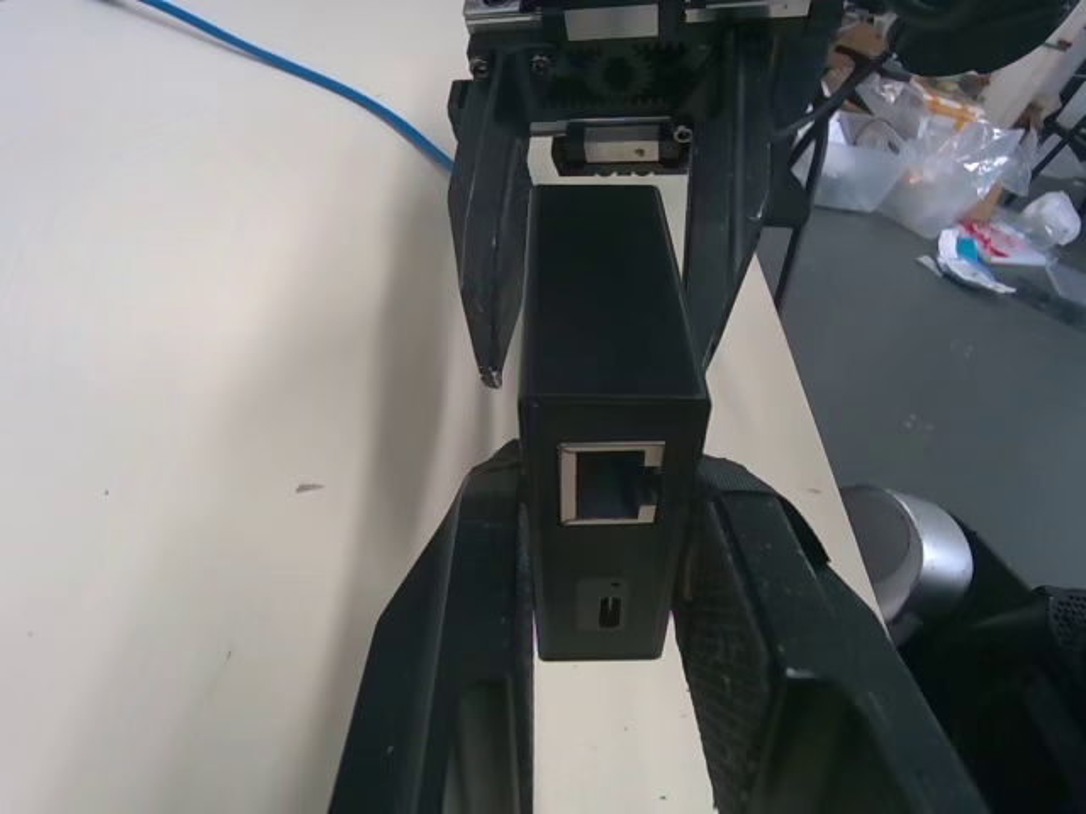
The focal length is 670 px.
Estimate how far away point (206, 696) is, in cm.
13.9
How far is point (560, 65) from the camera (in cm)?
15.5
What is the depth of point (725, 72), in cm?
14.7
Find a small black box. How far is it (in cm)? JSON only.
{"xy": [613, 380], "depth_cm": 7.4}
